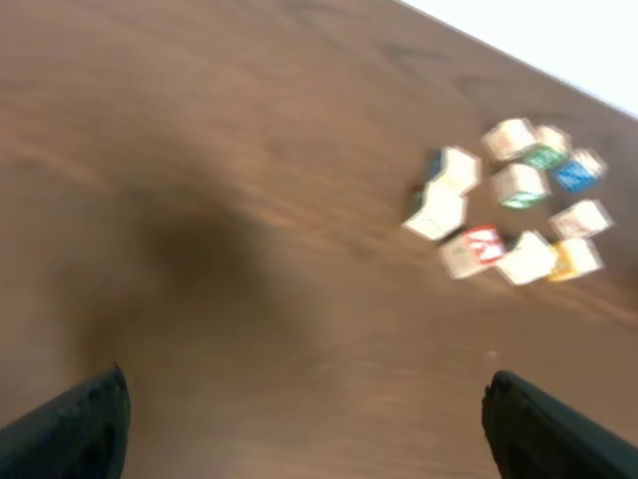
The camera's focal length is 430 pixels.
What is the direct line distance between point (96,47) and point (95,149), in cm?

about 8.8cm

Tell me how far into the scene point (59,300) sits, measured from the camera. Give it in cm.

about 22.5cm

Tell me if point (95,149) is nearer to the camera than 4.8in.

no

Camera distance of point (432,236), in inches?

about 14.1in

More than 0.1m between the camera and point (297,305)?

yes

